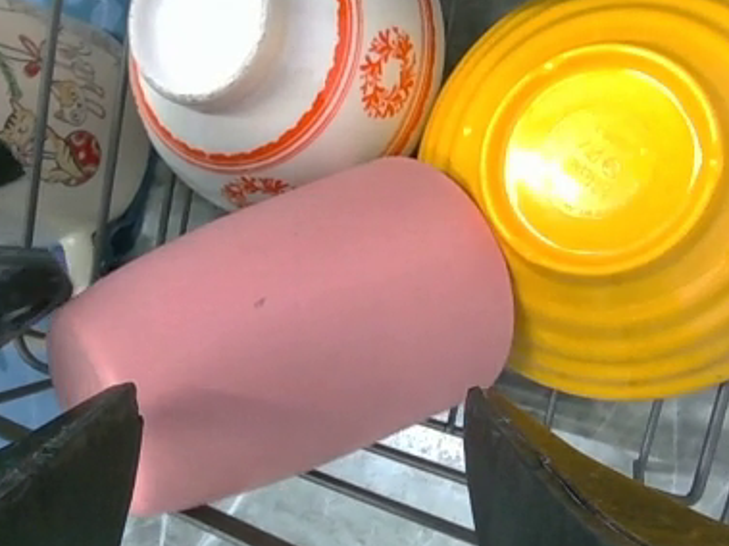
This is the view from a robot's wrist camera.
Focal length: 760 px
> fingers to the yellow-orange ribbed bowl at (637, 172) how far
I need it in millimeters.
Approximately 100 mm.
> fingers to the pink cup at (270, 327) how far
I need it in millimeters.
Approximately 34 mm.
